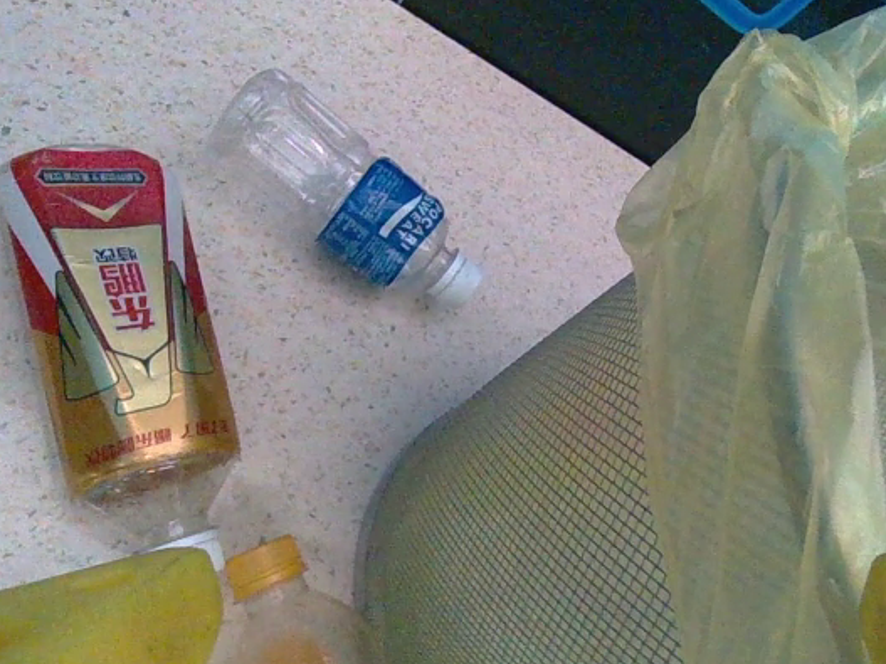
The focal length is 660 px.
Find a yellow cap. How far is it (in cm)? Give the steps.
Location: (273, 563)
Edge pixels: (256, 548), (272, 586)
Size in the image = √((272 − 256)² + (586 − 548)²) = 41 px
Physical size ≈ 1.7 cm
Distance from the camera = focal length × physical size / size in the image = 660 × 1.7 / 41 = 27.4 cm
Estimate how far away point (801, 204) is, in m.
0.123
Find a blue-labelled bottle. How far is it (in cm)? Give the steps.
Location: (382, 224)
Edge pixels: (234, 99), (467, 296)
Size in the image = √((467 − 234)² + (296 − 99)²) = 305 px
Physical size ≈ 16.0 cm
Distance from the camera = focal length × physical size / size in the image = 660 × 16.0 / 305 = 34.6 cm
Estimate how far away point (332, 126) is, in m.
0.354
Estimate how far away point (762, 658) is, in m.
0.106
